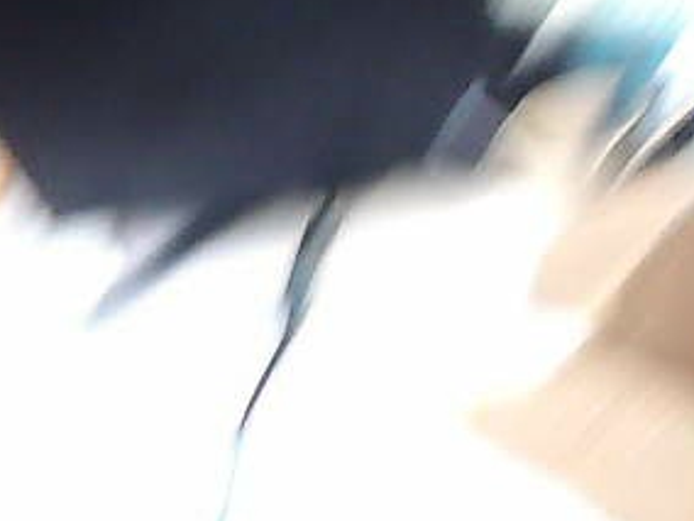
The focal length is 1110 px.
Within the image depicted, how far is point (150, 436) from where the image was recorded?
0.624 metres

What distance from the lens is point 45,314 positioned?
76.2cm

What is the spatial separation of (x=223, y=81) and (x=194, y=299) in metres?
0.142

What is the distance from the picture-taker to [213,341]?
26.68 inches

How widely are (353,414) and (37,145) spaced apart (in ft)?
0.961

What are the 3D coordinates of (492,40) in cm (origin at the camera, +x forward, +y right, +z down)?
(60.5, 8.0, -12.1)

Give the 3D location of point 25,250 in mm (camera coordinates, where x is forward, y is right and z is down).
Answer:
(844, -233, -7)

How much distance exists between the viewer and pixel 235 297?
0.706m

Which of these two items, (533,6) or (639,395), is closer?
(639,395)

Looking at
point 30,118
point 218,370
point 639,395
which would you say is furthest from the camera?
point 30,118

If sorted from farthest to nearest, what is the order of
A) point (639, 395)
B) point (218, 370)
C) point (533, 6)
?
point (218, 370) > point (533, 6) > point (639, 395)

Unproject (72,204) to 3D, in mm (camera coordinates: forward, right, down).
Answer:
(768, -182, -38)

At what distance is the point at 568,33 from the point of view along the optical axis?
608 millimetres

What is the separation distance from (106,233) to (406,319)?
28.4cm

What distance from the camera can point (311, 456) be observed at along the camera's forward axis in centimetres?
56.9

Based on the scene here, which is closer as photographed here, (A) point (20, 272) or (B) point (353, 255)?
(B) point (353, 255)

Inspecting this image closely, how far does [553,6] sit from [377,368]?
0.220 metres

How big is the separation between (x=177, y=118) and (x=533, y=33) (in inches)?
9.04

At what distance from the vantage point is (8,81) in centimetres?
70.3

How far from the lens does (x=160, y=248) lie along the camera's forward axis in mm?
779

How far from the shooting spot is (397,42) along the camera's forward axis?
620 millimetres

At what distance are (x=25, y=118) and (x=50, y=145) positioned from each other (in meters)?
0.022
